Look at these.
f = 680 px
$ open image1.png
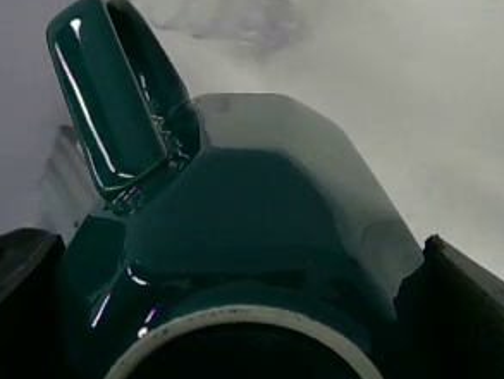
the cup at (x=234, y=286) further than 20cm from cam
Nope

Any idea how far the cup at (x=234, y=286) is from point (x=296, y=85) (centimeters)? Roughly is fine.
45cm

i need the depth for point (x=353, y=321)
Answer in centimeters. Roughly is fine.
10cm

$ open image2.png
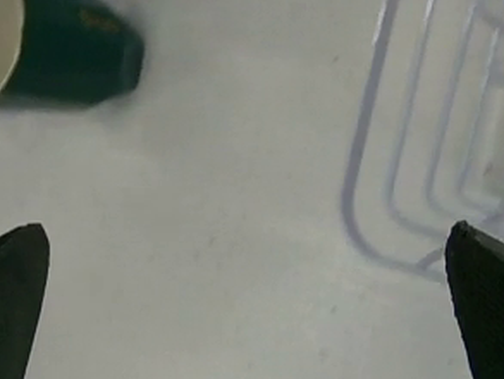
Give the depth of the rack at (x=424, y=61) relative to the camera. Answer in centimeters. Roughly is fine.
35cm

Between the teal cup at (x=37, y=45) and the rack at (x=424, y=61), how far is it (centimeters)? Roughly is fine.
20cm

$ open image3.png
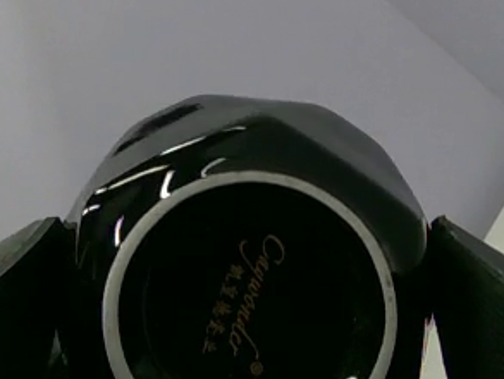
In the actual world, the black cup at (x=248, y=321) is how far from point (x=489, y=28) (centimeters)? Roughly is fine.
86cm

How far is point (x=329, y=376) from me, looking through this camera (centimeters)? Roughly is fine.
11cm

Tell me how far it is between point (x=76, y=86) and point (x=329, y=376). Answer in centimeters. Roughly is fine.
79cm

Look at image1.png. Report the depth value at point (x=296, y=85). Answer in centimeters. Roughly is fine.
53cm

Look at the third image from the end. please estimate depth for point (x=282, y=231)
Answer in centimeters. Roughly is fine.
10cm

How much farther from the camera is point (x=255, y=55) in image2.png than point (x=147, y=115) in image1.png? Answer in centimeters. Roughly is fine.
28cm

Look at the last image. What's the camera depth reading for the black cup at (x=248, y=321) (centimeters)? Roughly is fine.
11cm

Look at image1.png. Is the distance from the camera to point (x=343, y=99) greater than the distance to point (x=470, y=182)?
Yep

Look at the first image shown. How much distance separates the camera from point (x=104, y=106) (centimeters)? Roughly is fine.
12cm

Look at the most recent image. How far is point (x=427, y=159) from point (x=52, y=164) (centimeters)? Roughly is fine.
51cm

